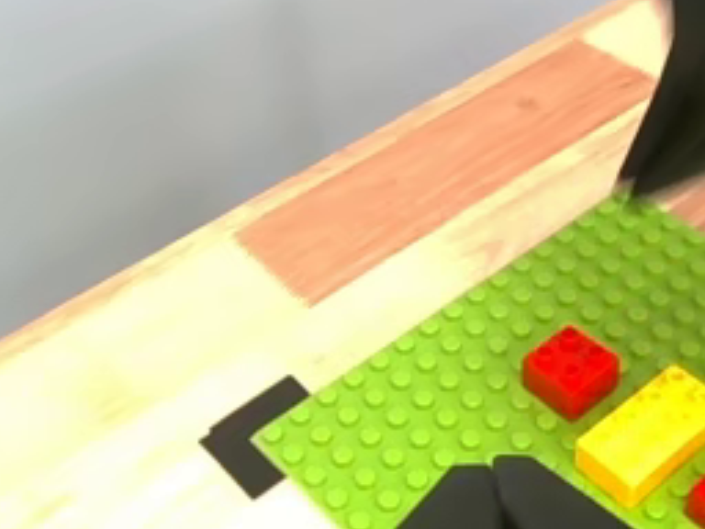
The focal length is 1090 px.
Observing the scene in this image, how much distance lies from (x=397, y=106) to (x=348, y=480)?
40.13 inches

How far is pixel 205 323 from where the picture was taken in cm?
56.0

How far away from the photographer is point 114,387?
533mm

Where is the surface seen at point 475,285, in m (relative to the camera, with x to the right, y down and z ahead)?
(0.064, 0.011, 0.562)

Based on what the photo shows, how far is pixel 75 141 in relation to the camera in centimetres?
117.4

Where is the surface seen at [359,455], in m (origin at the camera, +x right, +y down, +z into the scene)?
(0.003, 0.087, 0.488)

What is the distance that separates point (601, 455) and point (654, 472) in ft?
0.074

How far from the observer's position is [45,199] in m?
1.185

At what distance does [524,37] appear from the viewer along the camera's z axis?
1.531 meters

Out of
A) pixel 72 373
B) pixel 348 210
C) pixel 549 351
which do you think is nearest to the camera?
pixel 549 351

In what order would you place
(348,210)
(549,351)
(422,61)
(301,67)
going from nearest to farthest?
(549,351) < (348,210) < (301,67) < (422,61)

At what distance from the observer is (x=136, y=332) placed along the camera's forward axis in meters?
0.561

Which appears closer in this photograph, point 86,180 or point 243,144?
point 86,180

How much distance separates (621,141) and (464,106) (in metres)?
0.101

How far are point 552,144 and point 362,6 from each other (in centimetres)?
73.0

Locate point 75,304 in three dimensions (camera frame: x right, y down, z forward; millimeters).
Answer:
(-146, 22, 579)

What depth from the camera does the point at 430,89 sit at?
147.3 centimetres

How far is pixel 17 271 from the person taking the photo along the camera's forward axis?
1213 mm

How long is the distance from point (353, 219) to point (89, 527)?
22.7cm

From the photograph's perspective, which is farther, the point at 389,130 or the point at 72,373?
the point at 389,130

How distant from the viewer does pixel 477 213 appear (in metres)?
0.603

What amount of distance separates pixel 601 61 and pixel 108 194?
688 mm

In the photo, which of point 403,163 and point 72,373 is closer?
point 72,373
